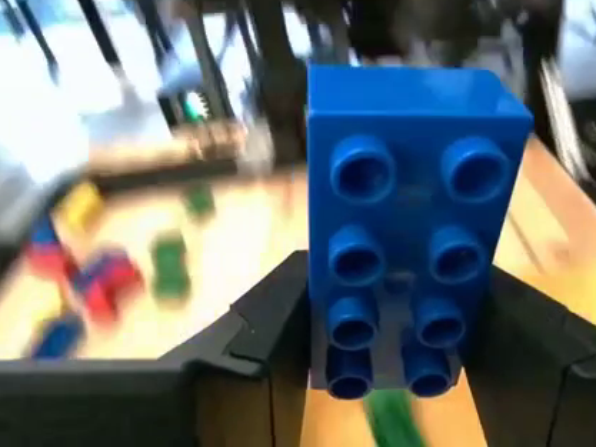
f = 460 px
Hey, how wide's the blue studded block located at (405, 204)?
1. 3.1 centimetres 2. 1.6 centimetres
1
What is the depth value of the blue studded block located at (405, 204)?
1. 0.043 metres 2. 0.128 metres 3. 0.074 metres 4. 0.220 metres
3
